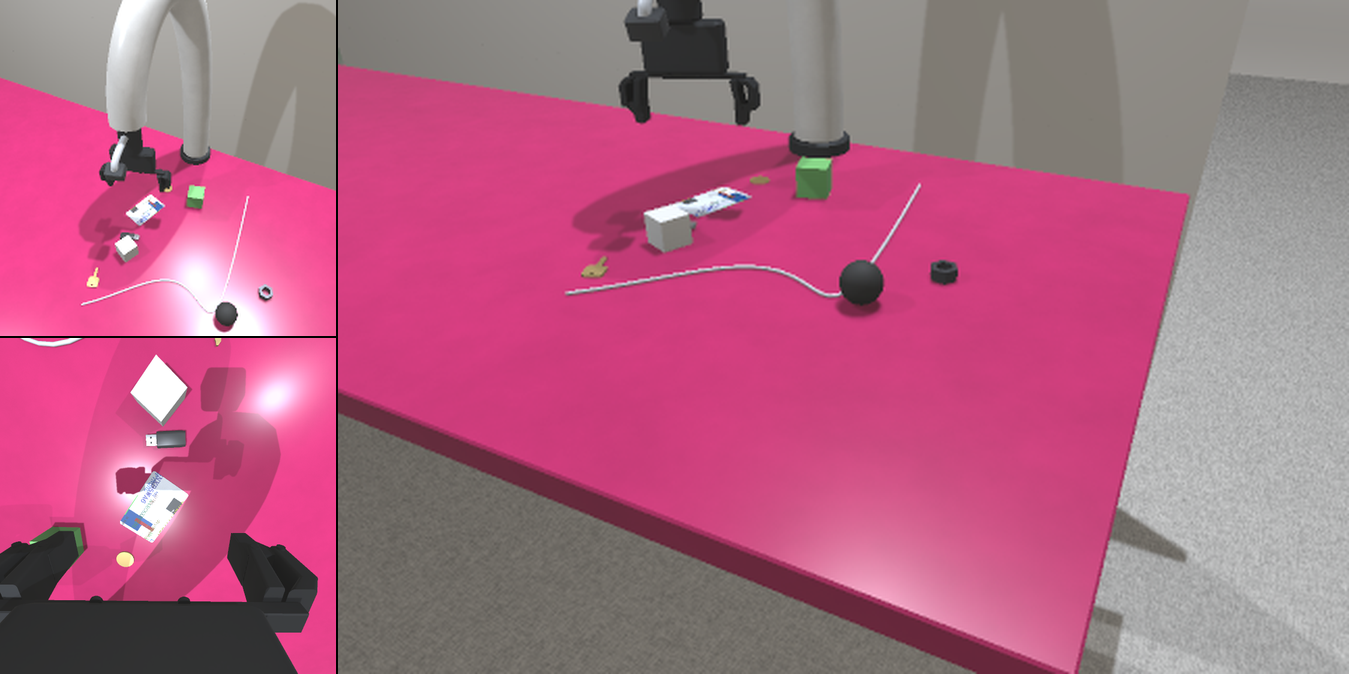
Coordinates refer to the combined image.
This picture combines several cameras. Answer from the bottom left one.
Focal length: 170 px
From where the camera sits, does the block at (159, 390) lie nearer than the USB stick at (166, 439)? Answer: Yes.
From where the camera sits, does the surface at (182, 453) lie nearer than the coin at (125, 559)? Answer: Yes.
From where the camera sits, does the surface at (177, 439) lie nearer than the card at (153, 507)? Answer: Yes.
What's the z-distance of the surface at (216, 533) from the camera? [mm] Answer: ~229 millimeters.
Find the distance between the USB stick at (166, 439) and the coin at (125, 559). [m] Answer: ~0.173 meters.
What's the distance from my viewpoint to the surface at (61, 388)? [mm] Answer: ~178 millimeters.
